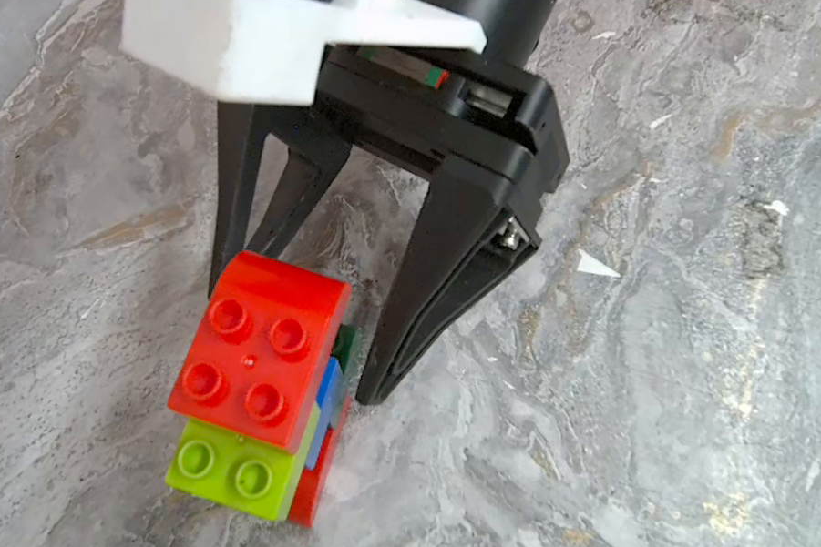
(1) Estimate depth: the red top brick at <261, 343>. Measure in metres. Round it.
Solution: 0.16 metres.
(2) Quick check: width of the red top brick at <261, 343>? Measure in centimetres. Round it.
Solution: 3 centimetres.
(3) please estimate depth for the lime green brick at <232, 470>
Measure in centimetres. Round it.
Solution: 16 centimetres.
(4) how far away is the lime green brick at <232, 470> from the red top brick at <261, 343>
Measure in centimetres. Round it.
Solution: 3 centimetres.
